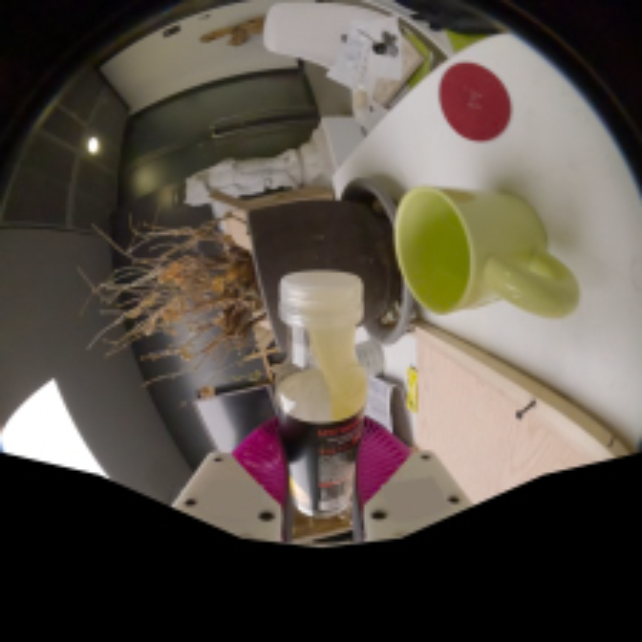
Q1. What's the camera depth reading for the small bottle seen at (322, 388)?
[A] 0.10 meters
[B] 0.24 meters
[C] 0.16 meters
A1. [A] 0.10 meters

Q2. Estimate, in the real 3D scene, the distance from point (276, 133) to point (216, 365).
[A] 2.71 meters
[B] 5.04 meters
A2. [A] 2.71 meters

Q3. Depth reading at point (428, 437)?
[A] 0.37 meters
[B] 0.23 meters
A3. [A] 0.37 meters

Q4. How far away from the viewer does point (133, 431) sit?
[A] 0.54 meters
[B] 0.81 meters
[C] 1.78 meters
[D] 1.20 meters
A4. [C] 1.78 meters

Q5. How far away does point (351, 127) sit from the point where this was shot?
[A] 2.49 meters
[B] 4.01 meters
[C] 1.55 meters
[D] 0.96 meters
A5. [C] 1.55 meters

Q6. Could you check which is nearer to the camera, point (173, 190) or point (434, 147)?
[A] point (434, 147)
[B] point (173, 190)
A6. [A] point (434, 147)

Q7. Depth of point (276, 133) from the viewer?
[A] 2.28 meters
[B] 1.49 meters
A7. [A] 2.28 meters

Q8. Say the depth of point (216, 365).
[A] 1.62 meters
[B] 2.40 meters
A8. [B] 2.40 meters

